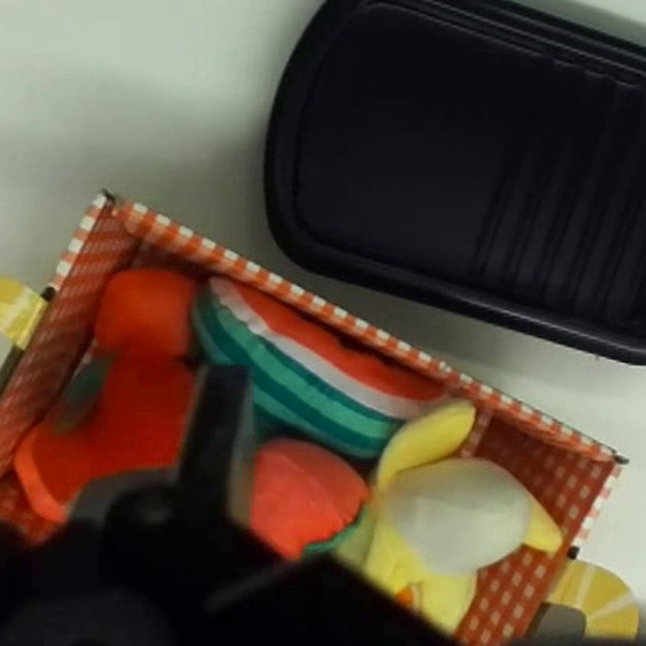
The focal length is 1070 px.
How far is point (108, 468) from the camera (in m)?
0.432
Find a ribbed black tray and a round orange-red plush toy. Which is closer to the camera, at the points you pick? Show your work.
Ribbed black tray: pixel (396, 157), depth ≈ 55.1 cm
Round orange-red plush toy: pixel (143, 310), depth ≈ 49.1 cm
Depths: 49.1 < 55.1
Closer to the camera: round orange-red plush toy
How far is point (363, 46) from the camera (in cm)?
54.0
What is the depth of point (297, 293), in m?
0.456
